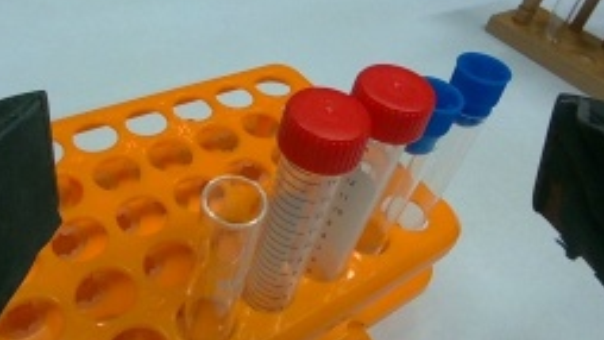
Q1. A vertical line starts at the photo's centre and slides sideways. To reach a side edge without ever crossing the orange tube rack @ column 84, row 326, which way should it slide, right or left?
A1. right

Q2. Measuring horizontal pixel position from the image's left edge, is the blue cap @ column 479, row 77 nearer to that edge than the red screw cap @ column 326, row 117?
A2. no

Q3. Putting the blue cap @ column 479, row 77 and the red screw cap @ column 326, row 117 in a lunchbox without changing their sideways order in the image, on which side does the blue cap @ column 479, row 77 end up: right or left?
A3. right

